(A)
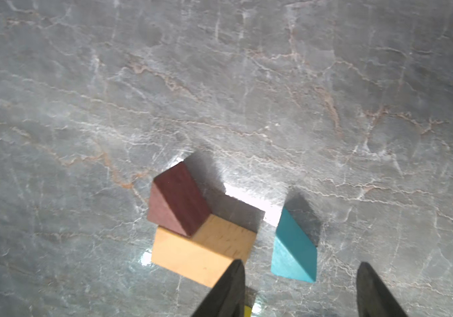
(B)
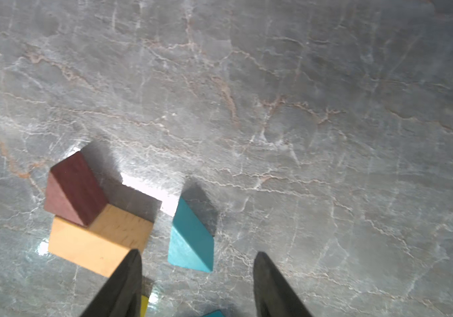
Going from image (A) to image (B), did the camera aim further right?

yes

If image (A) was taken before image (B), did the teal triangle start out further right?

yes

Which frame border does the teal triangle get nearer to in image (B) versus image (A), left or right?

left

